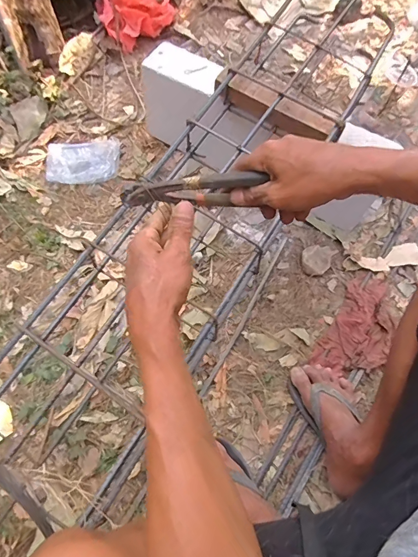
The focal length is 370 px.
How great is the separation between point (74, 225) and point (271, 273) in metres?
0.484

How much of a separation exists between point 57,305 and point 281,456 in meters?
0.552

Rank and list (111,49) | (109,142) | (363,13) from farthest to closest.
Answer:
(363,13)
(111,49)
(109,142)

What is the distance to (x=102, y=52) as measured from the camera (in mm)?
1055

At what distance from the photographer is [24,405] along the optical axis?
705 mm

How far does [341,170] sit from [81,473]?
66.5cm

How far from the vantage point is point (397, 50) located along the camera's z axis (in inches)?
45.95

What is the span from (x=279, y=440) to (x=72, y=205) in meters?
0.710

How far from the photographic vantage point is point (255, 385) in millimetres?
742

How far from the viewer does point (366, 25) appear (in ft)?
3.872

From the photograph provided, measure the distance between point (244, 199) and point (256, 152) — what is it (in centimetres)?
5.0

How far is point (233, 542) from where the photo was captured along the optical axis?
10.00 inches

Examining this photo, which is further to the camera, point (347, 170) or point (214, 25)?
point (214, 25)

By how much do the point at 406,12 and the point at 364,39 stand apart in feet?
0.797

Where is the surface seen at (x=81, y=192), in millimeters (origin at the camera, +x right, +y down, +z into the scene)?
(-317, -211, 909)

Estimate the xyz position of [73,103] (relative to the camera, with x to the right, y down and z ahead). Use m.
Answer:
(-0.370, -0.478, 1.008)

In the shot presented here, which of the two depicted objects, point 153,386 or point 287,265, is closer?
point 153,386

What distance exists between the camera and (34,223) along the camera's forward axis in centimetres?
86.6

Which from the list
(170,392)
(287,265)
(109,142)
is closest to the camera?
(170,392)

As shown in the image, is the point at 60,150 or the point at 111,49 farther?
the point at 111,49

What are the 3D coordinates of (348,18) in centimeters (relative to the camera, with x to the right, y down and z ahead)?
(44.2, -82.4, 119.4)

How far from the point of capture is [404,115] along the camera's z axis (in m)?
1.071

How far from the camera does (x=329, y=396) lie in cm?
67.9
